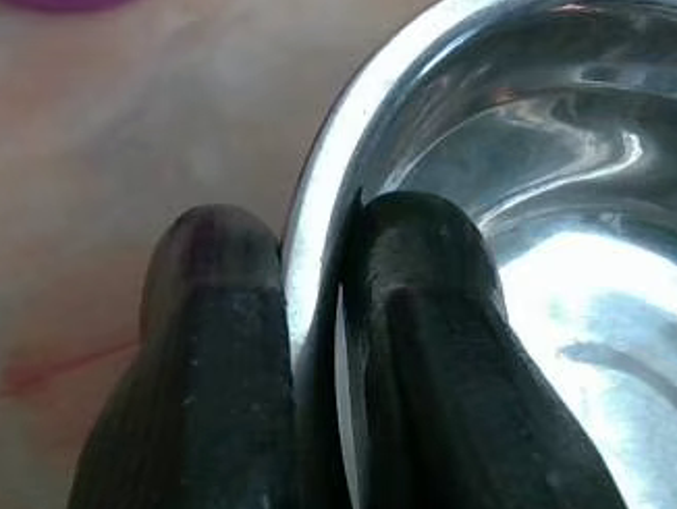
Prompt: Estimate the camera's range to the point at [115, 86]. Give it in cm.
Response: Around 17.4 centimeters.

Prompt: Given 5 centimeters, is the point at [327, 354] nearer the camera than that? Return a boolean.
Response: false

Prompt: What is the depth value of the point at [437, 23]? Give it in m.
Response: About 0.112 meters.

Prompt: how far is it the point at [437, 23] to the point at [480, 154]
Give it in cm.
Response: Roughly 4.3 centimeters.

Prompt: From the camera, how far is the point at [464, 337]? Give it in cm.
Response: Approximately 7.2 centimeters.

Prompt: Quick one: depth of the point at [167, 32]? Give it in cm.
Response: Looks like 18.5 centimeters.

